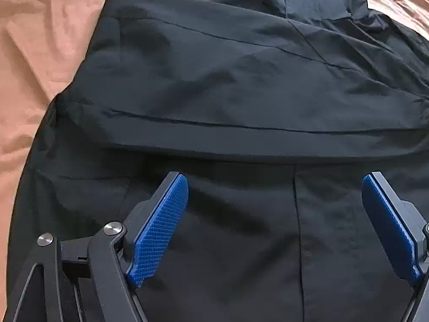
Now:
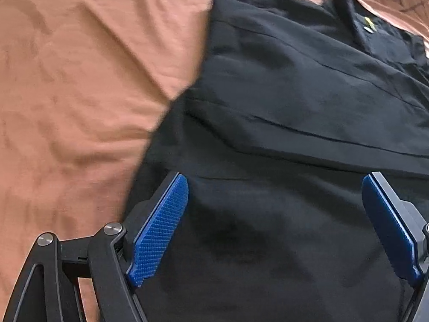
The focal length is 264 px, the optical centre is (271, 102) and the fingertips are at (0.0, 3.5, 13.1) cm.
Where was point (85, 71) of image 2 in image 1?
[0, 91]
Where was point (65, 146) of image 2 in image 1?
out of view
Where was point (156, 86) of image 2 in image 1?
[44, 94]
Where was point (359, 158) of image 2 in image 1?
[247, 145]
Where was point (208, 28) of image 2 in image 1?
[96, 26]
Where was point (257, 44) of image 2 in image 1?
[137, 30]
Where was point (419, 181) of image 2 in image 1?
[346, 166]
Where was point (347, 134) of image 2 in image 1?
[229, 116]
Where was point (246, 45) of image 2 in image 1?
[126, 35]
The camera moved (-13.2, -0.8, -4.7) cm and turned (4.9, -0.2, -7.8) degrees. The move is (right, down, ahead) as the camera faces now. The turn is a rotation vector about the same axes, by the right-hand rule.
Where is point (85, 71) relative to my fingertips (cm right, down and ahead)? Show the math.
Match in image 1: (0, 91)
Lens distortion: too large to triangulate
Depth ≈ 25.6 cm
Right of the camera ≈ -22.2 cm
Down from the camera ≈ -3.8 cm
From the fingertips = (right, down, depth) - fingertips = (-22.2, -3.8, 25.6) - (0.0, 3.5, 13.1) = (-22.2, -7.3, 12.5) cm
Between the fingers? no
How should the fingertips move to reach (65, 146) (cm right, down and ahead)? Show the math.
Match in image 1: out of view, so can't triangulate
Depth ≈ 19.1 cm
Right of the camera ≈ -19.5 cm
Down from the camera ≈ 4.1 cm
From the fingertips = (right, down, depth) - fingertips = (-19.5, 4.1, 19.1) - (0.0, 3.5, 13.1) = (-19.5, 0.6, 6.0) cm
Between the fingers? no
